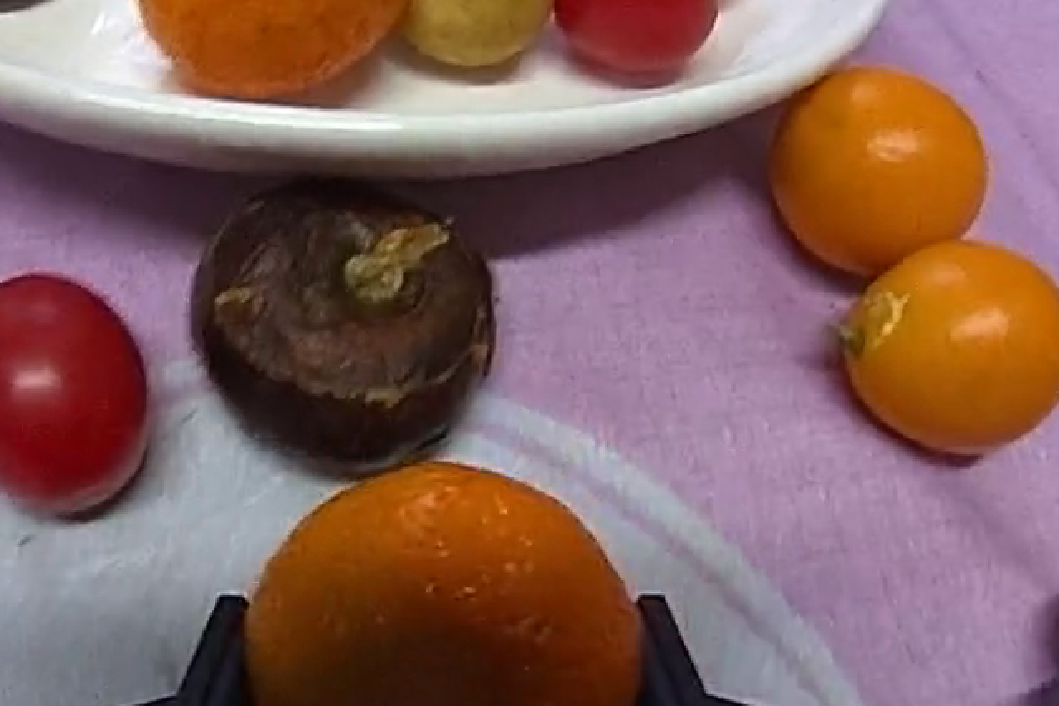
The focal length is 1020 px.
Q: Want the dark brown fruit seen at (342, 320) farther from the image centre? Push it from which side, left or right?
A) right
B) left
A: A
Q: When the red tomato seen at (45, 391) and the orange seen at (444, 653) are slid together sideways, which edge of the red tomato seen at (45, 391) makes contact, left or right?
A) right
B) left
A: A
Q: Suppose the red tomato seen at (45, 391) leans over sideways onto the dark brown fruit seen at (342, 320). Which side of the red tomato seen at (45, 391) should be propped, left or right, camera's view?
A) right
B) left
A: A
